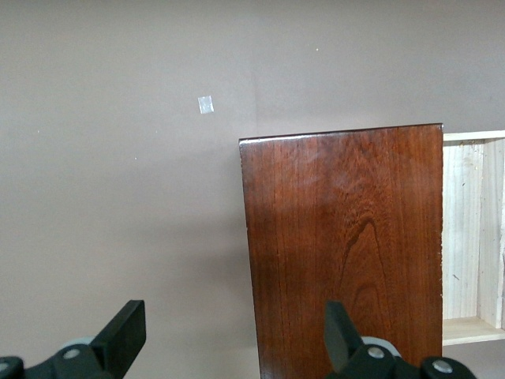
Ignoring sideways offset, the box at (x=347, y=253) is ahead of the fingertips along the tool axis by 9.1 inches.
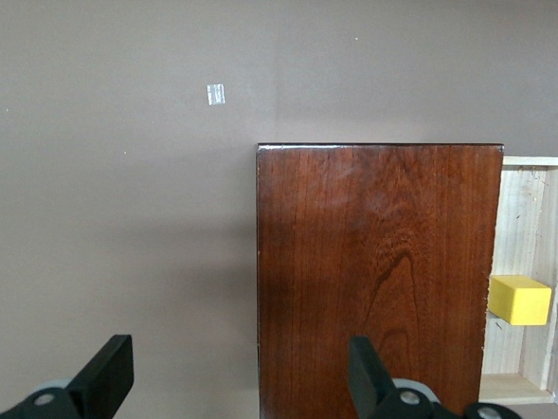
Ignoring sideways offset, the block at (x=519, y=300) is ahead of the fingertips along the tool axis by 11.3 inches.
